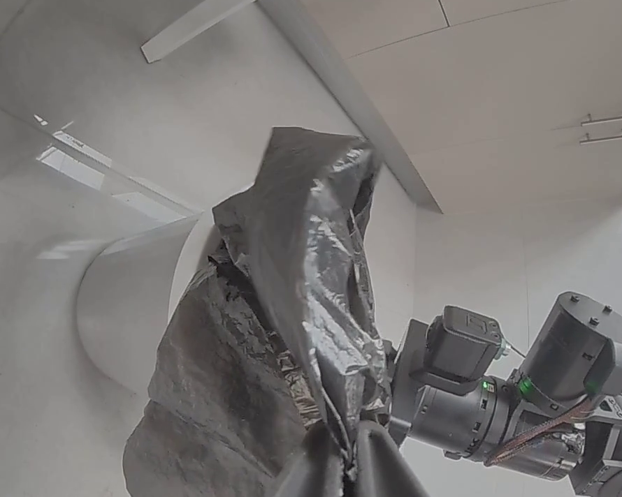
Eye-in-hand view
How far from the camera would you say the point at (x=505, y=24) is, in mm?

I'd say 523 mm.

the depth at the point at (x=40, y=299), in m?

Its depth is about 0.320 m.

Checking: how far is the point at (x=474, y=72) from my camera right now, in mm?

Estimated at 650 mm.

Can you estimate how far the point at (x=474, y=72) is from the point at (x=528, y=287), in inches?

Around 28.6 in.

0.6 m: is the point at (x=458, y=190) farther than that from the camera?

yes

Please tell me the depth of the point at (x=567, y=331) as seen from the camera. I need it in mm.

Somewhere near 170 mm.

